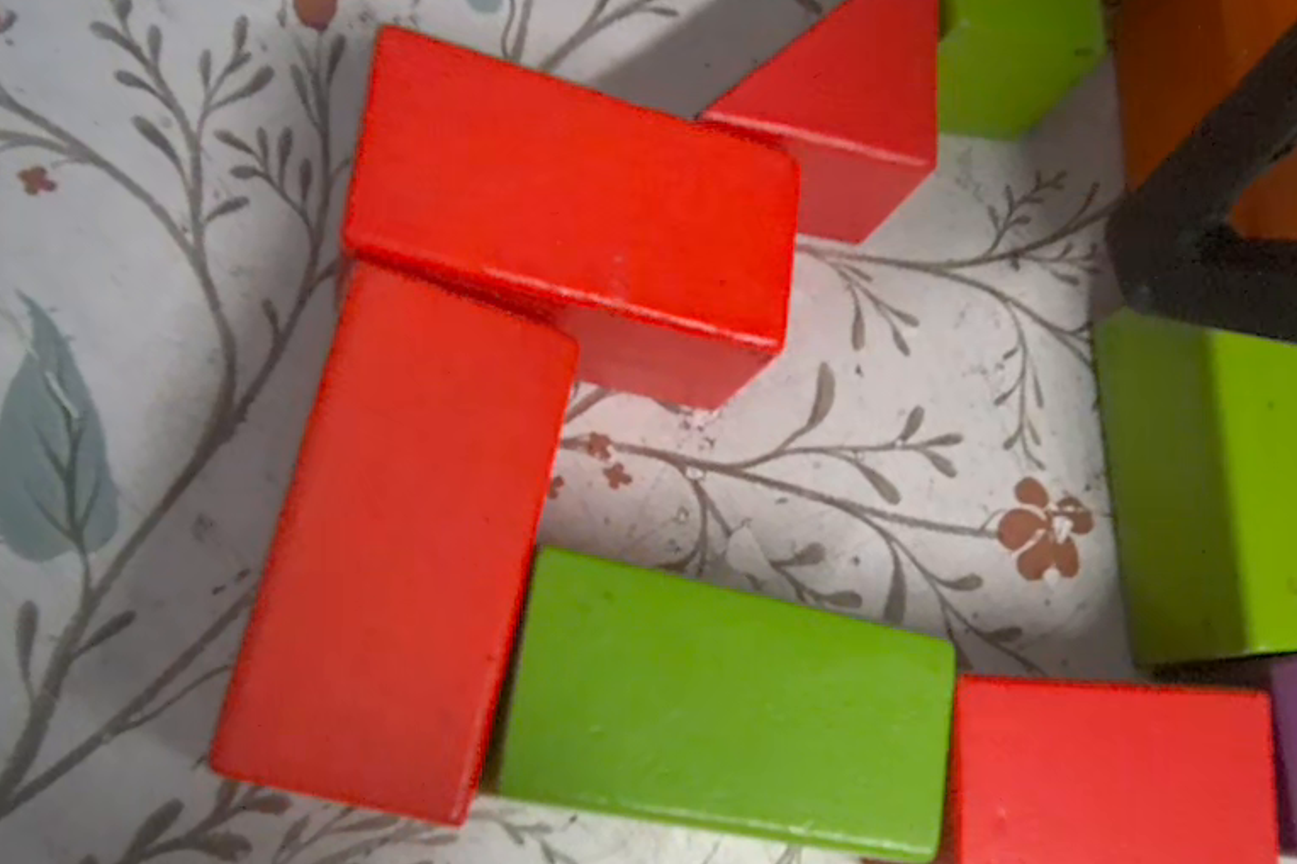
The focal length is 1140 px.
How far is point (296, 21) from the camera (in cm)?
17.0
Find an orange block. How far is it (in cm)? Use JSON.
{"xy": [1199, 24], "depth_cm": 20.7}
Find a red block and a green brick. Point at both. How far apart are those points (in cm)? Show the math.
Red block: pixel (610, 214), depth ≈ 15.1 cm
Green brick: pixel (724, 710), depth ≈ 14.6 cm
Difference across the image ≈ 6.3 cm
Depth difference = 15.1 − 14.6 = 0.5 cm
Straight-line distance = √(difference across the image² + depth difference²) = √(6.3² + 0.5²) = 6.3 cm
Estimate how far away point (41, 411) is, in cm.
15.0
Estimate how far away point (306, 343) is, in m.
0.16
